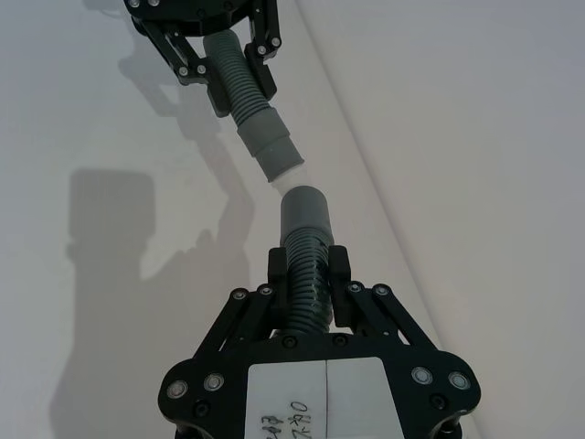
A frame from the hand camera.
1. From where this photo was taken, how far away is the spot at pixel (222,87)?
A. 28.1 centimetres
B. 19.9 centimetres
B.
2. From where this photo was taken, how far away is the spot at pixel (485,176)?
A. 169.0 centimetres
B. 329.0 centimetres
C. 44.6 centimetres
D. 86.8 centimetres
C.
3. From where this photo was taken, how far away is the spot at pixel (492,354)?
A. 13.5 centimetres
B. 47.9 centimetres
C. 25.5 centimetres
B.
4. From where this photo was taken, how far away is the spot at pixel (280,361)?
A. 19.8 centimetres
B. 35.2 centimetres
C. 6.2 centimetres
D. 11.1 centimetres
D.
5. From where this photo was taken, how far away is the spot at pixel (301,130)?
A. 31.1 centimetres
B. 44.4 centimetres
B.
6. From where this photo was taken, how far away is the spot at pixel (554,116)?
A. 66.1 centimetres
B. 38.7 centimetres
B.
